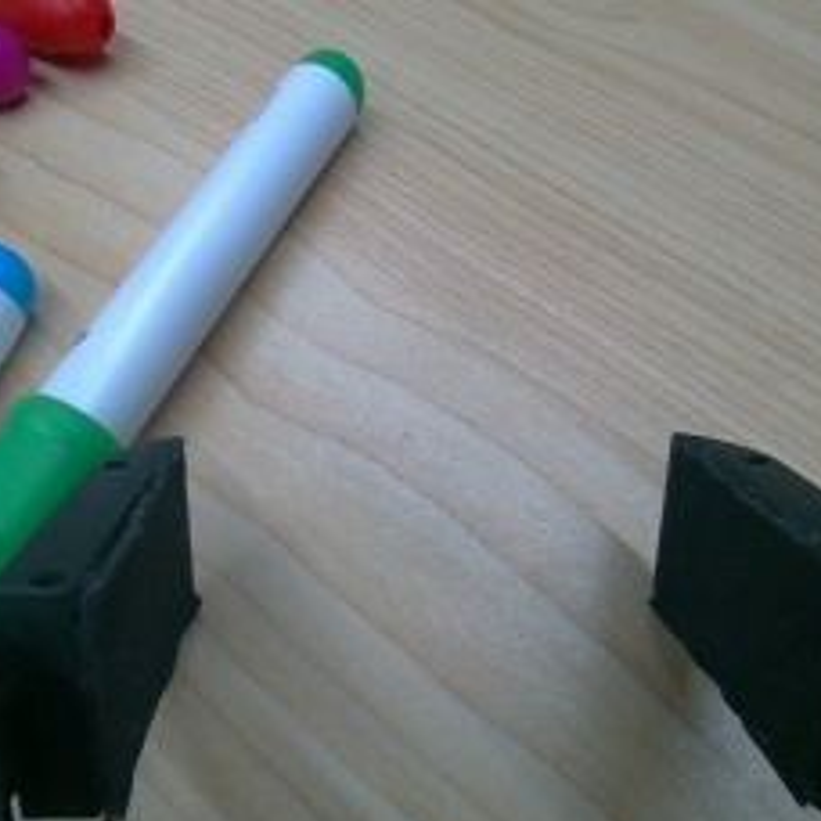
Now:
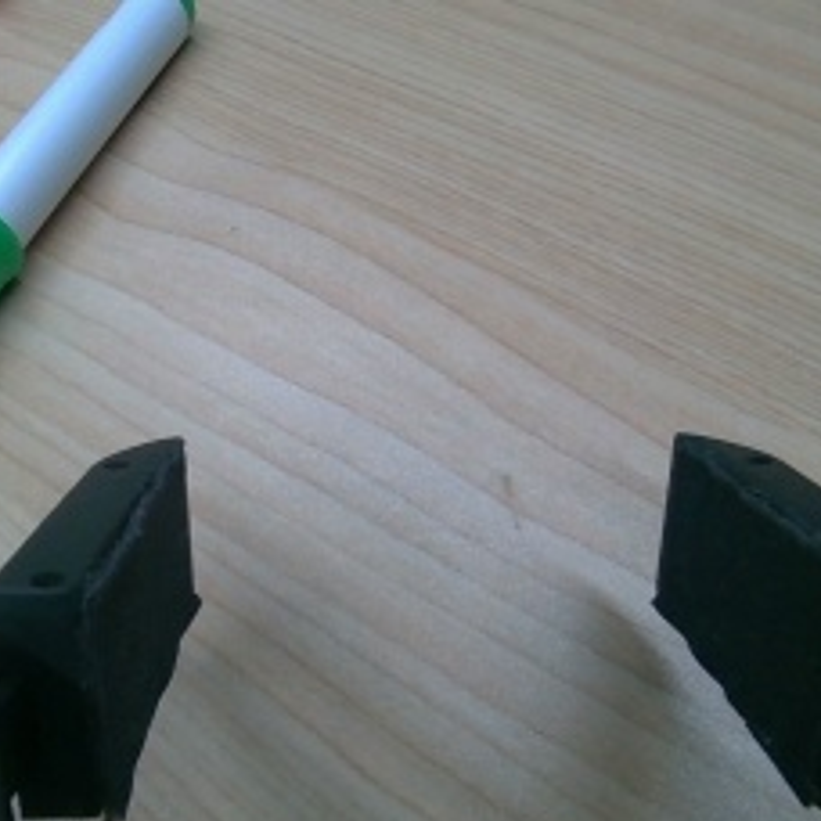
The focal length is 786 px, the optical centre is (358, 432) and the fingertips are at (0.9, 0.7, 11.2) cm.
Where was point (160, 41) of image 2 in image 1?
[319, 142]
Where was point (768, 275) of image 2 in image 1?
out of view
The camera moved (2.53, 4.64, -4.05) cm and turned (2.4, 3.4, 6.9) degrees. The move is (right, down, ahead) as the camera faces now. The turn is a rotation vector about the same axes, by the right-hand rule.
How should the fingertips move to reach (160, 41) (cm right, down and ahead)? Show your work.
Match in image 1: (319, 142)
Lens distortion: small
With the camera's turn undone = (319, 142) rotated by (-2.4, -3.4, -6.9) degrees = (241, 187)
Disparity in y = 187 - 41 = 146 px
Pixels from centre = 187 - 432 = -245 px
Depth = (focal length · move down - pixels from centre · move ahead) / disparity = (786 · 4.64 - (-245) · (-4.05)) / 146 = (3647.04 - 992.25) / 146 = 2654.79 / 146 = 18.2 cm
Right of the camera = (x - centre x) · depth / focal length = (160 - 358) · 18.2 / 786 = -4.6 cm
Down from the camera = (y - centre y) · depth / focal length = (41 - 432) · 18.2 / 786 = -9.1 cm
Offset = (right, down, depth) - fingertips = (-4.6, -9.1, 18.2) - (0.9, 0.7, 11.2) = (-5.5, -9.8, 7.0) cm
Between the fingers? no
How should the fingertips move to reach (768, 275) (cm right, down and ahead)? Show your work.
Match in image 1: out of view, so can't triangulate
Depth by eye ≈ 14.9 cm
Right of the camera = (x - centre x) · depth / focal length = (768 - 358) · 14.9 / 786 = 7.8 cm
Down from the camera = (y - centre y) · depth / focal length = (275 - 432) · 14.9 / 786 = -3.0 cm
Offset = (right, down, depth) - fingertips = (7.8, -3.0, 14.9) - (0.9, 0.7, 11.2) = (6.9, -3.7, 3.7) cm
Between the fingers? no
